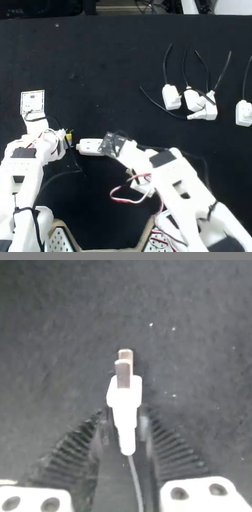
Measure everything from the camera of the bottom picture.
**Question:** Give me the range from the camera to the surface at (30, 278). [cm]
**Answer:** 9.7cm

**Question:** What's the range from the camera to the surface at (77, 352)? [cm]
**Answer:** 11.0cm

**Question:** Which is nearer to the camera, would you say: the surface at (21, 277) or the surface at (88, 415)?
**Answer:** the surface at (21, 277)

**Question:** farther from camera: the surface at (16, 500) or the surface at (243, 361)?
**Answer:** the surface at (243, 361)

